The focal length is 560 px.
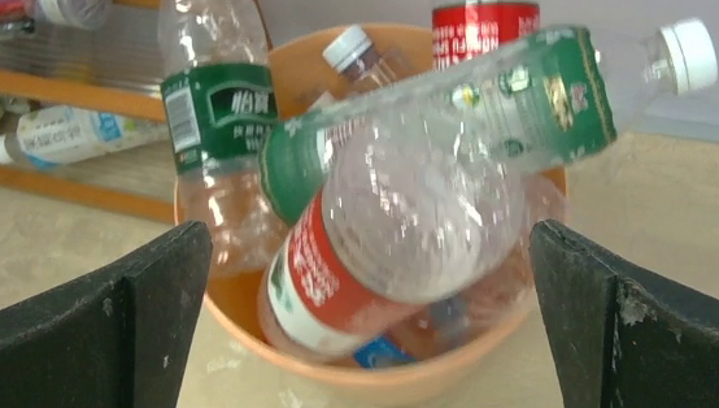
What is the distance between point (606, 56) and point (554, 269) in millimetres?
143

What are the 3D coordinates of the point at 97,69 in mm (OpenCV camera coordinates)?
(-244, -125, 520)

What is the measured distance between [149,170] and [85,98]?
0.517 feet

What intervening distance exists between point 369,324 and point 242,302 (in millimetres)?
129

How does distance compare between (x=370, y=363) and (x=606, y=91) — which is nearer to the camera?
(x=606, y=91)

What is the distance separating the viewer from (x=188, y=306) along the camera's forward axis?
0.136m

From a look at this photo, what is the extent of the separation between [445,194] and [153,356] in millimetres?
98

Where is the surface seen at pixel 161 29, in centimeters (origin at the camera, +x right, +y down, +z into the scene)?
(-11.5, -10.2, 32.4)

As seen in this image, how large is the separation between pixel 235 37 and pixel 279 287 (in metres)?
0.154

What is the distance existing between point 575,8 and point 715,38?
0.135 m

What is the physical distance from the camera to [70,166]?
0.645m

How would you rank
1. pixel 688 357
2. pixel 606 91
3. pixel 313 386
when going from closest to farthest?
1. pixel 688 357
2. pixel 606 91
3. pixel 313 386

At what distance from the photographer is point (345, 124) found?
0.275 metres

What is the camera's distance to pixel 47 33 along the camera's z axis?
0.533m

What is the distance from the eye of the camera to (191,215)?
319 mm

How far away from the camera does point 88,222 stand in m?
0.619

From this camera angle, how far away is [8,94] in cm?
50.9

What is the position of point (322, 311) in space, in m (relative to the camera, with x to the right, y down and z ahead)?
(-0.014, 0.041, 0.221)

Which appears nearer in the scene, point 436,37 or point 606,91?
point 606,91

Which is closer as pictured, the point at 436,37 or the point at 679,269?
the point at 436,37

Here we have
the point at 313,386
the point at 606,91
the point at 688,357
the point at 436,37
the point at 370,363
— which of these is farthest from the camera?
the point at 313,386

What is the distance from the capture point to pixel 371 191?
0.171m

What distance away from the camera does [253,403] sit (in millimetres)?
521
